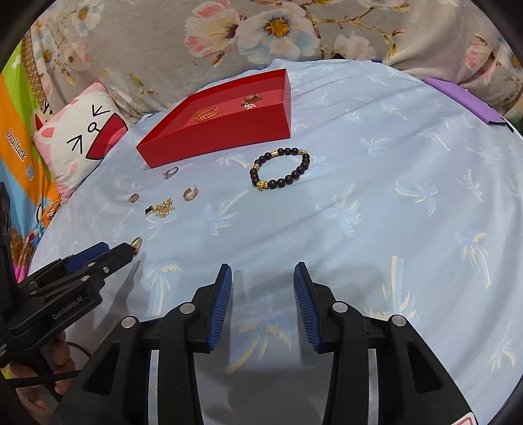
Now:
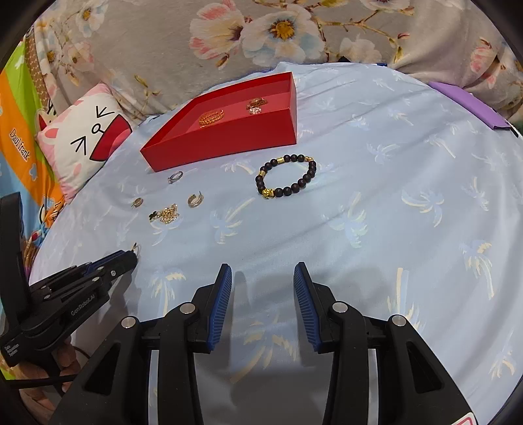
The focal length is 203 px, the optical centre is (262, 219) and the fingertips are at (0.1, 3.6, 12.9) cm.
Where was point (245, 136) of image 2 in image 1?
[239, 131]
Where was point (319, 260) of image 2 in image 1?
[313, 250]
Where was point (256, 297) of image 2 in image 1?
[251, 287]
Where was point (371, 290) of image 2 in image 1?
[366, 279]
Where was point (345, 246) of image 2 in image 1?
[338, 235]
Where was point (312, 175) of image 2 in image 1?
[306, 167]
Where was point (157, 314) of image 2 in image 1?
[153, 308]
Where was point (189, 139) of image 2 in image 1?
[184, 135]
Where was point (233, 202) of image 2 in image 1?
[228, 194]
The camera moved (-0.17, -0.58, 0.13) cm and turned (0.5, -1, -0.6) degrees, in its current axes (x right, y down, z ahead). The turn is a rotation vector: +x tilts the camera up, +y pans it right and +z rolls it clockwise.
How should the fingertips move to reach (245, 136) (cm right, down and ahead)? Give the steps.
In image 1: (239, 131)
Lens distortion: small
With the camera's turn undone = (239, 131) rotated by (-0.5, 1, 0.6) degrees = (244, 133)
Disparity in y = 133 - 136 = -3 px, too small to triangulate
Estimated depth ≈ 23.8 cm
Right of the camera ≈ -2.2 cm
Down from the camera ≈ -10.4 cm
From the fingertips = (right, down, depth) - fingertips = (-2.2, -10.4, 23.8) - (0.1, 3.6, 12.9) = (-2.3, -14.0, 10.9) cm
Would closing now pinch that exact spot? no
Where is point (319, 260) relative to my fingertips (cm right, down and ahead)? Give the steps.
In image 1: (313, 250)
Lens distortion: small
With the camera's turn undone = (313, 250) rotated by (-0.5, 1, 0.6) degrees = (317, 253)
Disparity in y = 253 - 260 = -7 px, too small to triangulate
Estimated depth ≈ 13.5 cm
Right of the camera ≈ 4.0 cm
Down from the camera ≈ 2.8 cm
From the fingertips = (right, down, depth) - fingertips = (4.0, 2.8, 13.5) - (0.1, 3.6, 12.9) = (3.9, -0.8, 0.6) cm
Would closing now pinch that exact spot? maybe
